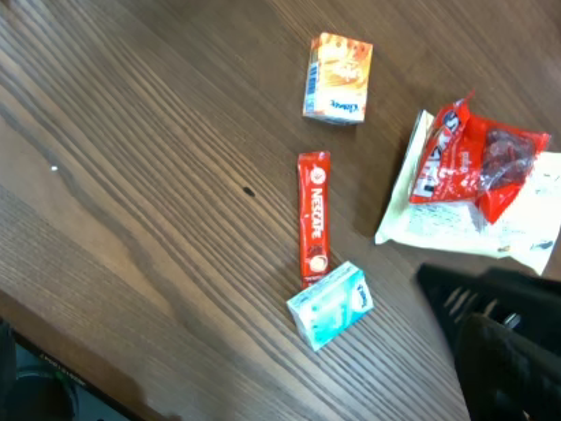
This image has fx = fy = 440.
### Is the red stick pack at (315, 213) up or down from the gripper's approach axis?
Shift down.

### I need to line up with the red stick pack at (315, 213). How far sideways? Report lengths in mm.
75 mm right.

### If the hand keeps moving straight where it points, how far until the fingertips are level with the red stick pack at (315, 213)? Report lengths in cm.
Roughly 28.8 cm ahead of the tips.

